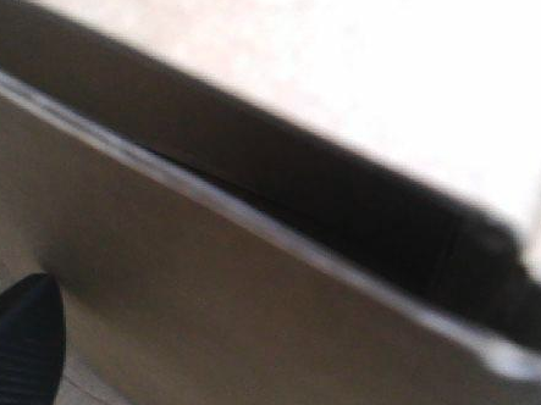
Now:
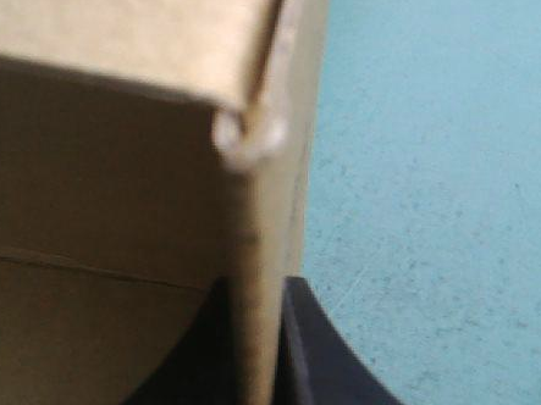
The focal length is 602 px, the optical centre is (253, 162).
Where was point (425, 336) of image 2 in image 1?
out of view
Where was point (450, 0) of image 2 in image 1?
out of view
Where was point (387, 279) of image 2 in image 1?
out of view
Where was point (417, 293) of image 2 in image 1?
out of view
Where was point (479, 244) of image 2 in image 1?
out of view
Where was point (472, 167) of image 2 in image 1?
out of view
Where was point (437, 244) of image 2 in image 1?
out of view
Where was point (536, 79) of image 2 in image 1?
out of view
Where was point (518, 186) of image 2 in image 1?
out of view
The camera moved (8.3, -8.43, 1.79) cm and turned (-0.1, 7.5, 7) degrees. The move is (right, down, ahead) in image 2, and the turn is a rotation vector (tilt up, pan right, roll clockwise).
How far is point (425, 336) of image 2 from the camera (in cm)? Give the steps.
In image 1: out of view, so can't triangulate
Depth by eye ≈ 26.3 cm
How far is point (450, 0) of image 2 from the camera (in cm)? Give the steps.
In image 1: out of view, so can't triangulate
Depth by eye ≈ 37.4 cm
